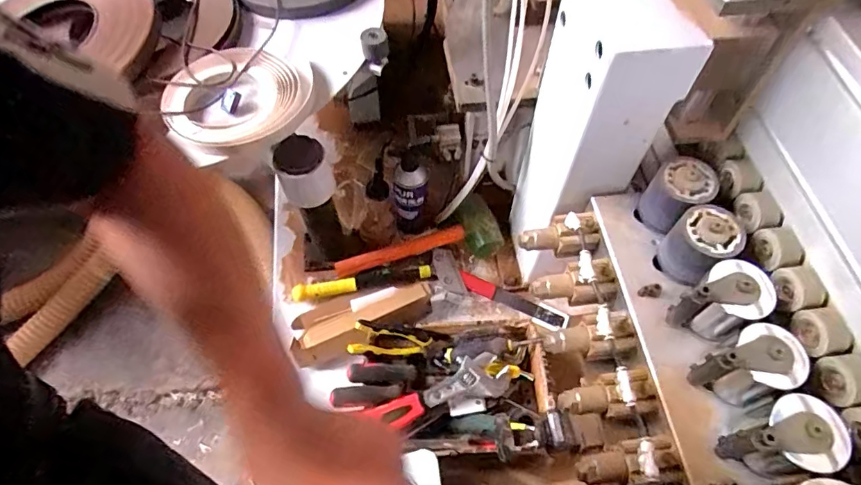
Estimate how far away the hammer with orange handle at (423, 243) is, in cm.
94.1
